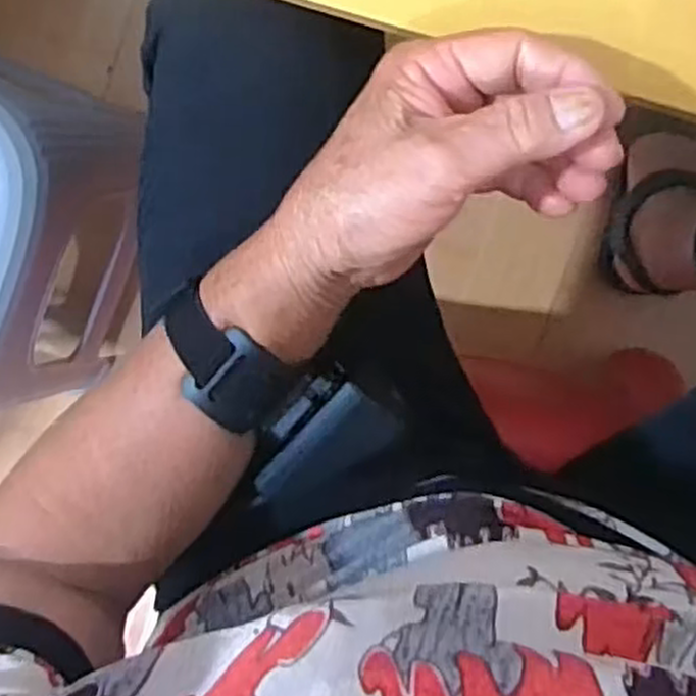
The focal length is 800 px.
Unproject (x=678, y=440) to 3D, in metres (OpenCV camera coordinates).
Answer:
(0.168, 0.043, 0.459)

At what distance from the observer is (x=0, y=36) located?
0.77 metres

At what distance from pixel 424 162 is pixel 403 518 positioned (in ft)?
0.56

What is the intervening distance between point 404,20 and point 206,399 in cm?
16.8

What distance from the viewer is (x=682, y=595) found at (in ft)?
1.02

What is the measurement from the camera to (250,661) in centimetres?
24.8

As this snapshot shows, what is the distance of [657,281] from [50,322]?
57.7cm

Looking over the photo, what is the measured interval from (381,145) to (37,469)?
0.19 metres

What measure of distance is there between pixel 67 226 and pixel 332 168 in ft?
1.12

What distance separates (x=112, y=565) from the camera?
33.3cm

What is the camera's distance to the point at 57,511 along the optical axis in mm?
315

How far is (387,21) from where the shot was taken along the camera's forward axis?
1.014 feet

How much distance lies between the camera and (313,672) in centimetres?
23.5

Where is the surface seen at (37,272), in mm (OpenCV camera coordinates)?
(-223, -54, 542)

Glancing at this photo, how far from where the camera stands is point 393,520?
1.207 ft

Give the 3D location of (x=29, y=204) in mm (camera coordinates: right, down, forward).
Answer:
(-221, -100, 517)

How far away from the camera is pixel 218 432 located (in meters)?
0.32
